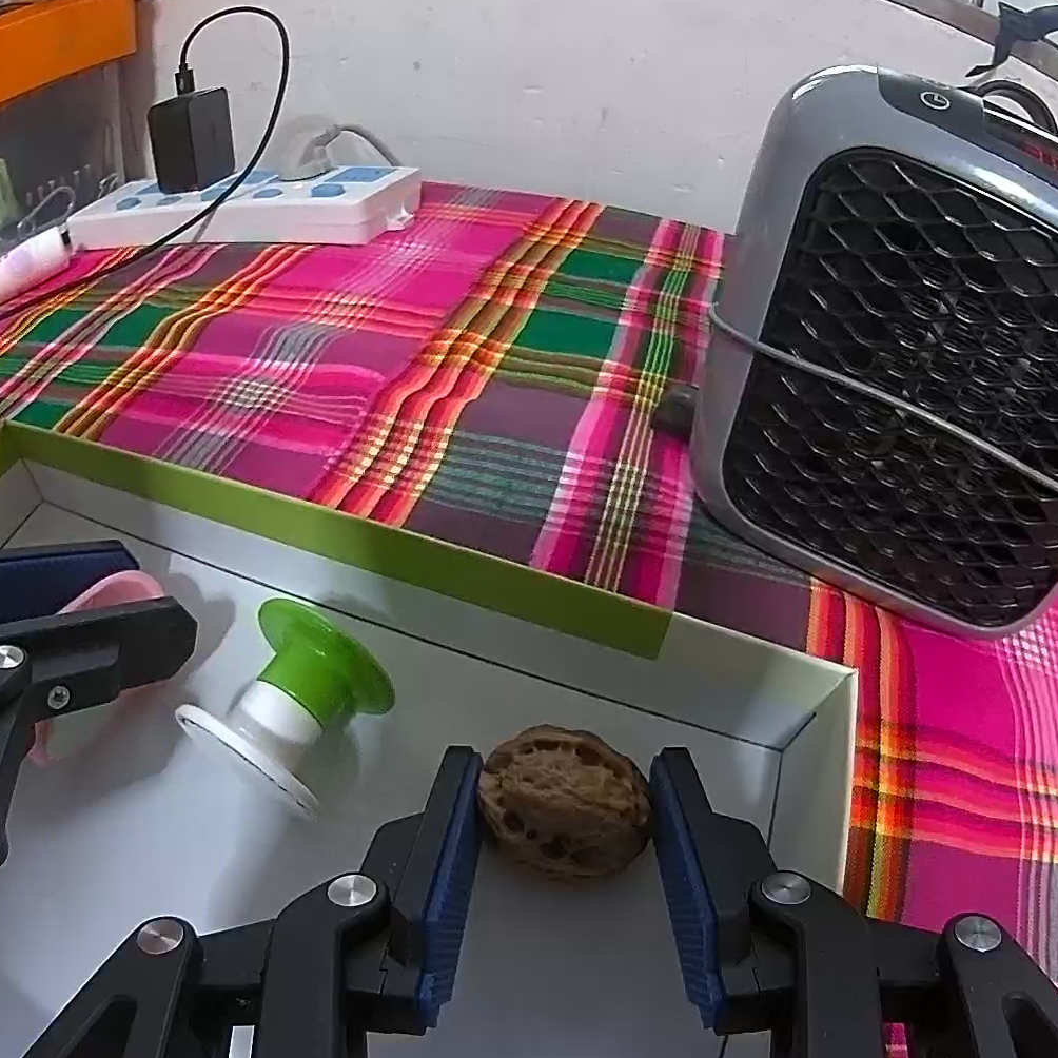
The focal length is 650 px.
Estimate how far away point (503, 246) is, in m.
0.298
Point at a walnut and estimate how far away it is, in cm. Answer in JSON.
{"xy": [566, 815], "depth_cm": 10.2}
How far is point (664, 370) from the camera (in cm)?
23.3
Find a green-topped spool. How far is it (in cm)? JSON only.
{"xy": [302, 688], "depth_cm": 11.2}
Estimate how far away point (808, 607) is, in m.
0.165
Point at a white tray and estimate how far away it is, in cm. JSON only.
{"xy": [756, 730], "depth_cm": 13.4}
